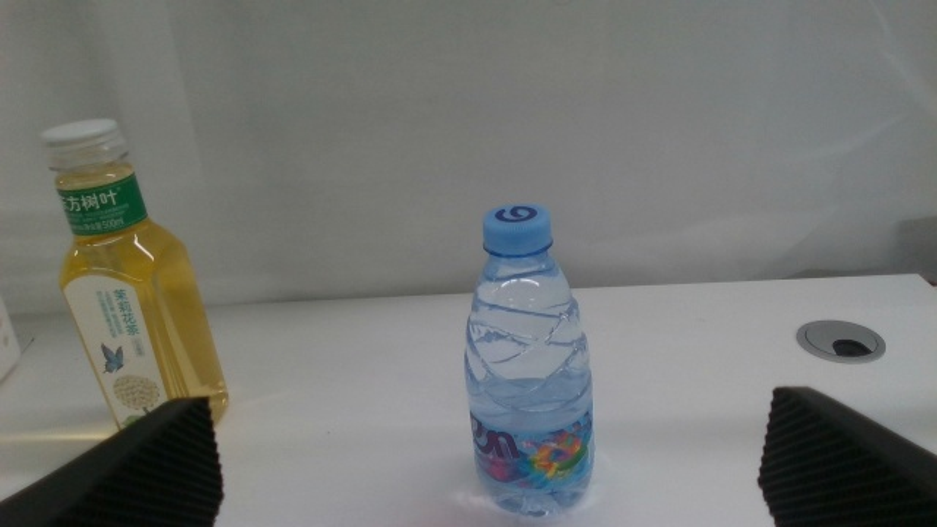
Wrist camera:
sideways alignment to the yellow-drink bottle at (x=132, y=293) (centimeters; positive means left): 19.7
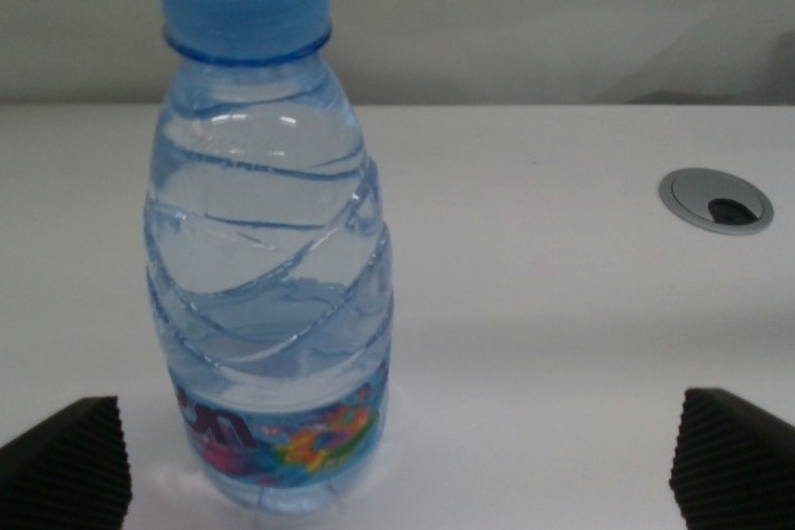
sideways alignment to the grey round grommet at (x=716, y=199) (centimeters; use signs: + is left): -17.6
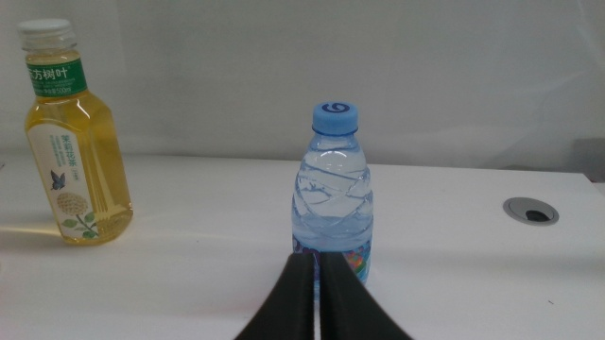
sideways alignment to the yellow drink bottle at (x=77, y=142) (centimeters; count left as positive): 19.9
